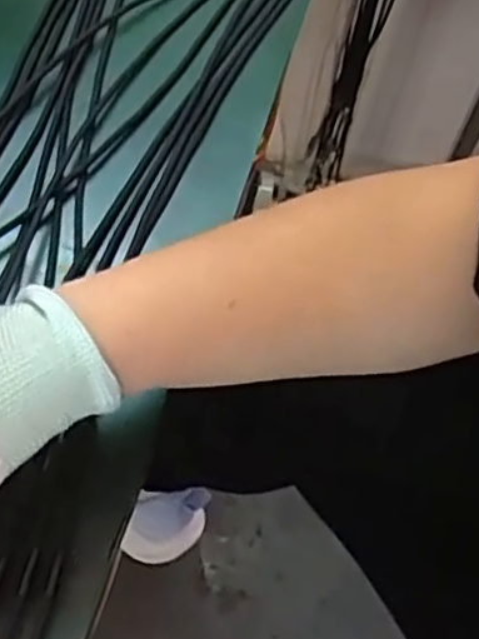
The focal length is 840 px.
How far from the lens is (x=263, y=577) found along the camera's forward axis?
1.19 metres

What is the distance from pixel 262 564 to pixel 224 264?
0.93 meters

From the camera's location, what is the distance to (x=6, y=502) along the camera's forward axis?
0.34 m

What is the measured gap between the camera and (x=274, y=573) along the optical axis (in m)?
1.19

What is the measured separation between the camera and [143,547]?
0.77m

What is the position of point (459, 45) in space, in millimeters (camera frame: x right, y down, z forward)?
(347, -435, 1335)

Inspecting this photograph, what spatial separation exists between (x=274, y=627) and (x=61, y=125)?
889mm

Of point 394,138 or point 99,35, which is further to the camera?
point 394,138

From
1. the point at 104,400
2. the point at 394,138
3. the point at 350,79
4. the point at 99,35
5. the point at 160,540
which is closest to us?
the point at 104,400

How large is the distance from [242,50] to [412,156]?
1.05 meters

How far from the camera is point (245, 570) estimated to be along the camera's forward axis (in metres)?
1.18

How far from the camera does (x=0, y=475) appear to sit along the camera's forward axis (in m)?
0.29

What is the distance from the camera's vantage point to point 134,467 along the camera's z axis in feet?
1.18

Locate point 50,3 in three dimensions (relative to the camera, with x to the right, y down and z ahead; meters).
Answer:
(-0.124, -0.208, 0.529)

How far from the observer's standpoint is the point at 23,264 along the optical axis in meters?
0.42

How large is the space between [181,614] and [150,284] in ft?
3.02

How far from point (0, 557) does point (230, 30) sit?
335 millimetres

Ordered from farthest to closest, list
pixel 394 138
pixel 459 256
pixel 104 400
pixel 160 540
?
pixel 394 138, pixel 160 540, pixel 459 256, pixel 104 400

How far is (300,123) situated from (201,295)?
832mm

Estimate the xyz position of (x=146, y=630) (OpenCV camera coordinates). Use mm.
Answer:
(-123, 405, 1127)

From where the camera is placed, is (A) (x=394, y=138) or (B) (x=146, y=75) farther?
(A) (x=394, y=138)

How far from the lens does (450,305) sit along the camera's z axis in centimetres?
35.7
